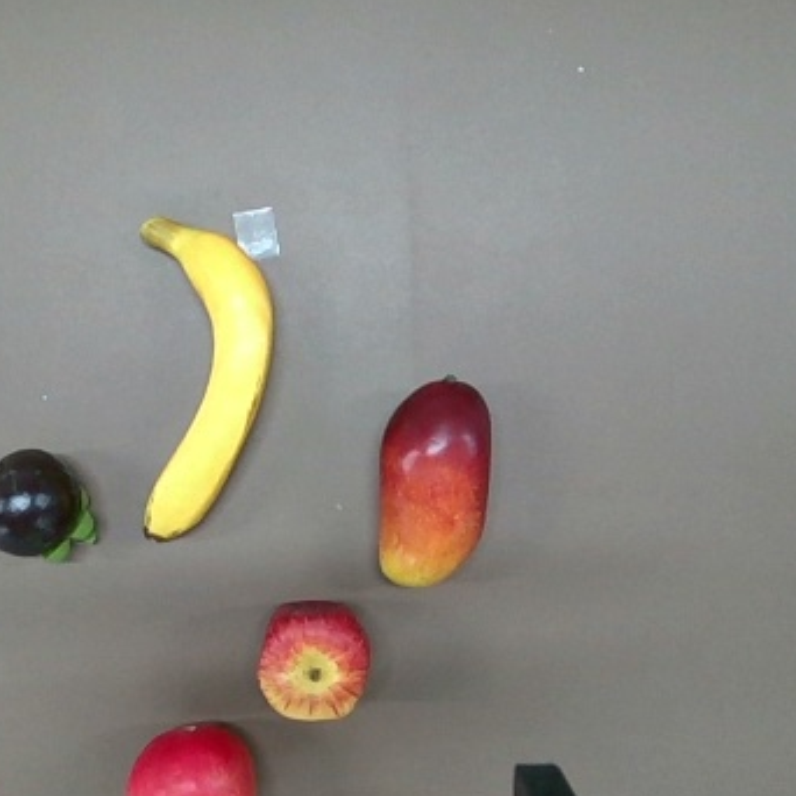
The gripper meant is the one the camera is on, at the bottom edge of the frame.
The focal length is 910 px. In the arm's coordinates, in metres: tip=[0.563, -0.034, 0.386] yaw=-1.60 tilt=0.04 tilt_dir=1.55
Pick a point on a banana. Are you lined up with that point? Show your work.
Banana: at (233, 292)
Where the gripper would land: (316, 492)
Error right in the picture ≈ -0.044 m
Error up in the picture ≈ 0.119 m
Picture right, in the arm's axes = (cos(yaw), sin(yaw)) = (cos(-1.60), sin(-1.60)) = (-0.029, -1.000)
Picture up, in the arm's axes = (-sin(yaw), cos(yaw)) = (1.000, -0.029)
Move = error right × picture right + error up × picture up = -0.044 × (-0.029, -1.000) + 0.119 × (1.000, -0.029) = (0.120, 0.041) m
Target = tip + move = (0.563, -0.034) + (0.120, 0.041) = (0.683, 0.007) m
Distance to move = √(0.120² + 0.041²) = 0.127 m
Lined up (within 0.02 m)? 0.127 ≥ 0.02, so no
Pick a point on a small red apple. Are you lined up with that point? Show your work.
Small red apple: at (315, 648)
Where the gripper would land: (316, 492)
Error right in the picture ≈ -0.001 m
Error up in the picture ≈ -0.079 m
Picture right, in the arm's axes = (cos(yaw), sin(yaw)) = (cos(-1.60), sin(-1.60)) = (-0.029, -1.000)
Picture up, in the arm's axes = (-sin(yaw), cos(yaw)) = (1.000, -0.029)
Move = error right × picture right + error up × picture up = -0.001 × (-0.029, -1.000) + (-0.079) × (1.000, -0.029) = (-0.079, 0.003) m
Target = tip + move = (0.563, -0.034) + (-0.079, 0.003) = (0.484, -0.031) m
Distance to move = √((-0.079)² + 0.003²) = 0.079 m
Lined up (within 0.02 m)? 0.079 ≥ 0.02, so no
